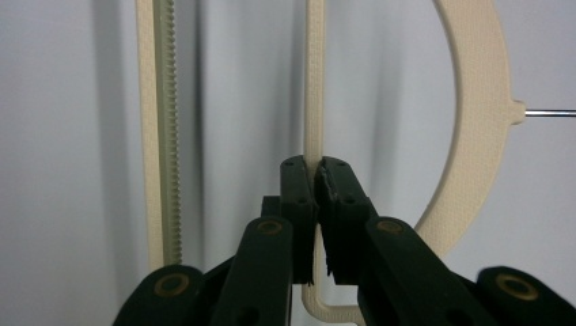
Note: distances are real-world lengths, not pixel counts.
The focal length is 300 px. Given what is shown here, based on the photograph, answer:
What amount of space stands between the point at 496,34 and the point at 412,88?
0.111 m

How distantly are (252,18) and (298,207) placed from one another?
118mm

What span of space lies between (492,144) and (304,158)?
2.16 inches

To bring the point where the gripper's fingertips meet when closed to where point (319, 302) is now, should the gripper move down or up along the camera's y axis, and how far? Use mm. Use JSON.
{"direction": "down", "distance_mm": 38}

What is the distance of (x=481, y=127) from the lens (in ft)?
0.278

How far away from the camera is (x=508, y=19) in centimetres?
21.9

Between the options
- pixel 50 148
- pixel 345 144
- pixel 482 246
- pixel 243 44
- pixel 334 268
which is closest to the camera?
pixel 334 268

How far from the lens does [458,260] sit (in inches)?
8.59

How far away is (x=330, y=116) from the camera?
6.75 inches

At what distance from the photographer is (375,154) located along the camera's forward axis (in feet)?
0.604

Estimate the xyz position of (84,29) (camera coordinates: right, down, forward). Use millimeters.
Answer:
(-88, -58, 127)

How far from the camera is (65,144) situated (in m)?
0.128

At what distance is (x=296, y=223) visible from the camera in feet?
0.244

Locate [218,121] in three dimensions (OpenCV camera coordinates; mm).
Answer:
(-35, -21, 149)

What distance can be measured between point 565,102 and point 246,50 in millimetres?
277

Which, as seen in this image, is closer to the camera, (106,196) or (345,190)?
(345,190)

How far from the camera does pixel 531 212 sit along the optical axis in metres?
0.245

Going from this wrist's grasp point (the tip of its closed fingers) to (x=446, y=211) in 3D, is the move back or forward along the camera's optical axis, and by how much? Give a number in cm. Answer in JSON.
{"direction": "back", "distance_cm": 2.6}

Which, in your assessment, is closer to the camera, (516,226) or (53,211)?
(53,211)

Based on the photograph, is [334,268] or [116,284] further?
[116,284]

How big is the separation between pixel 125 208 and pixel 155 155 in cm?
6.4

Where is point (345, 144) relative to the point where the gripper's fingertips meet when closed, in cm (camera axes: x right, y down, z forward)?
(2.6, -1.7, 6.4)

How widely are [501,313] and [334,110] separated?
0.135m

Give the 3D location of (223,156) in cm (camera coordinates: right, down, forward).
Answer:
(-3.3, -0.3, 15.2)

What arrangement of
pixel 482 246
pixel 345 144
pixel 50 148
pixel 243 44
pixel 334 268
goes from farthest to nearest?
pixel 482 246 > pixel 345 144 > pixel 243 44 > pixel 50 148 > pixel 334 268

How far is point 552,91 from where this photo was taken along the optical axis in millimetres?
243

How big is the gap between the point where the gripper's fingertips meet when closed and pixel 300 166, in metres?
0.021
